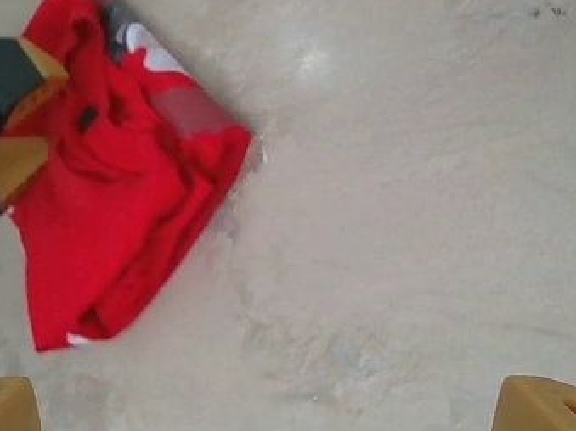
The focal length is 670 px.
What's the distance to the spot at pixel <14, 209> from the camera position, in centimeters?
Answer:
Close to 49 centimeters.
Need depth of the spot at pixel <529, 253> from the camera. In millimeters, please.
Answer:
It's 274 millimeters away.
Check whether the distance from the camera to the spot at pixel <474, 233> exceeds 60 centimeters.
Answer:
No
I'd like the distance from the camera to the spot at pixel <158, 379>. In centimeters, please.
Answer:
40 centimeters, roughly.
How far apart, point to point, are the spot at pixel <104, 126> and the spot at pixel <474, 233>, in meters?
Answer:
Roughly 0.25 meters in a straight line.
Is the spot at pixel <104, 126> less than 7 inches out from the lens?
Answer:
No
